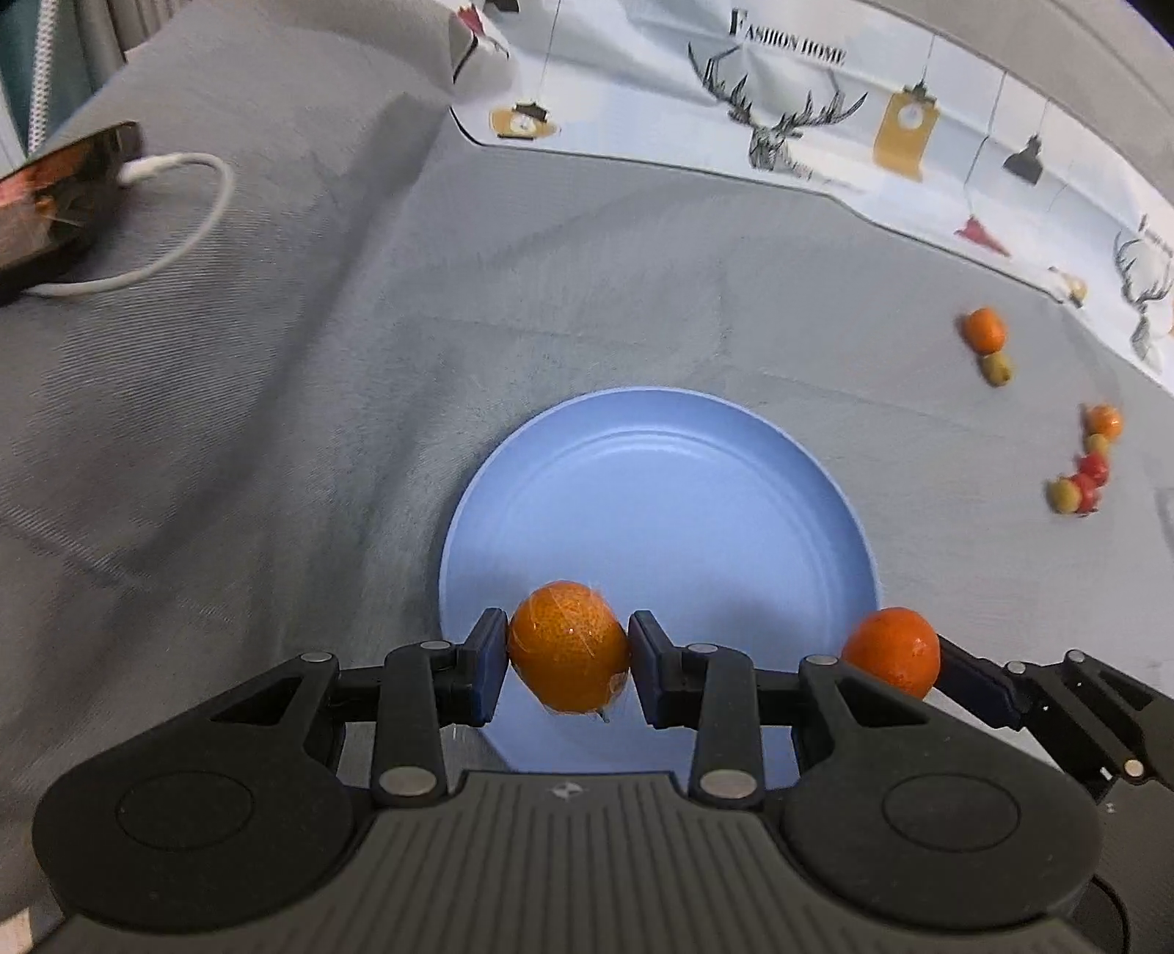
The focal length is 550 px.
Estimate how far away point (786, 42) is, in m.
0.349
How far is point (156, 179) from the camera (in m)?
0.117
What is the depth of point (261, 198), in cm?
16.8
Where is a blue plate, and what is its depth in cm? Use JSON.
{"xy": [660, 485], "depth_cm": 24.9}
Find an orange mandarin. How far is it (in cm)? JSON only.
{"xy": [568, 646], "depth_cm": 12.9}
